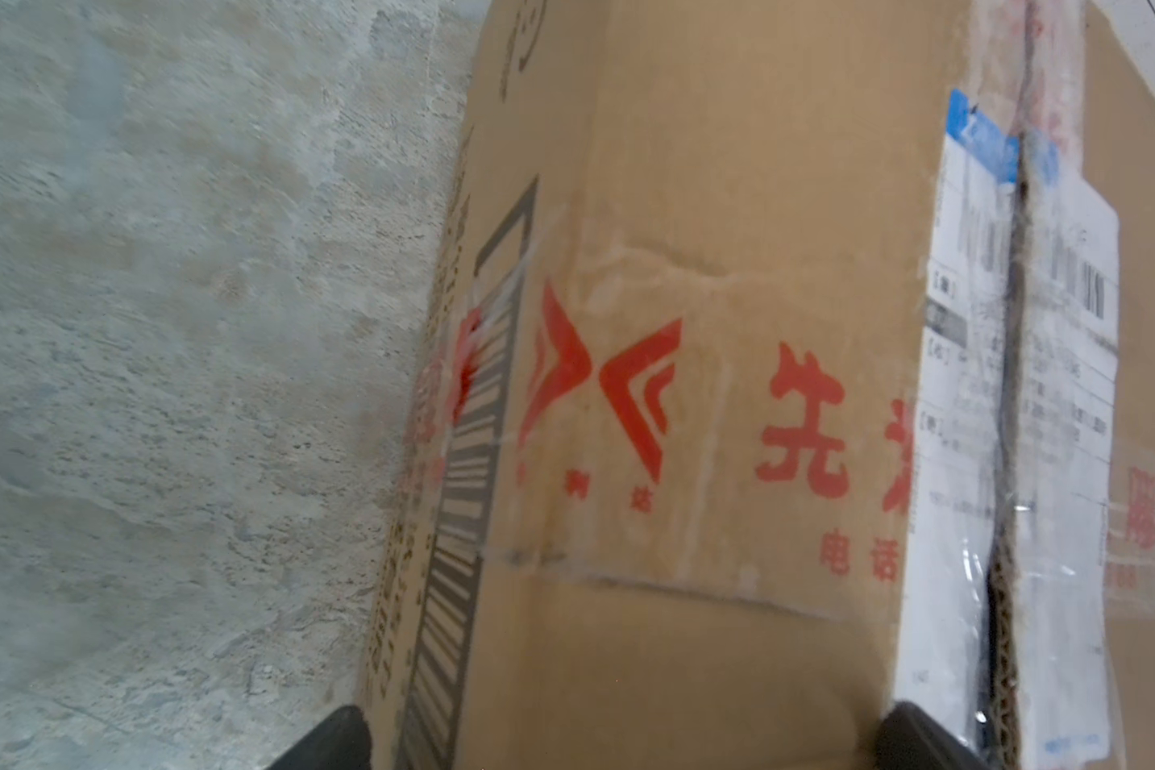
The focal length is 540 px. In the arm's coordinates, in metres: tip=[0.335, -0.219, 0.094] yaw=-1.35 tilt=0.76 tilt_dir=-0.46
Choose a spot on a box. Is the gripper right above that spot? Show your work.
Box: at (634, 638)
Spot straight below the gripper: (616, 737)
Offset right in the picture ~ -0.013 m, ignoring height (the point only appears right of the landing spot because of the viewpoint)
Offset up in the picture ~ 0.023 m
Picture right, in the arm's axes = (cos(yaw), sin(yaw)) = (cos(-1.35), sin(-1.35)) = (0.219, -0.976)
Picture up, in the arm's axes = (-sin(yaw), cos(yaw)) = (0.976, 0.219)
Move = offset right * picture right + offset up * picture up = -0.013 * (0.219, -0.976) + 0.023 * (0.976, 0.219) = (0.020, 0.018) m
New position = tip + move = (0.335, -0.219) + (0.020, 0.018) = (0.355, -0.201) m
Length of the move = sqrt(0.020**2 + 0.018**2) = 0.027 m
Lined up (within 0.02 m)? 0.027 >= 0.02, so no
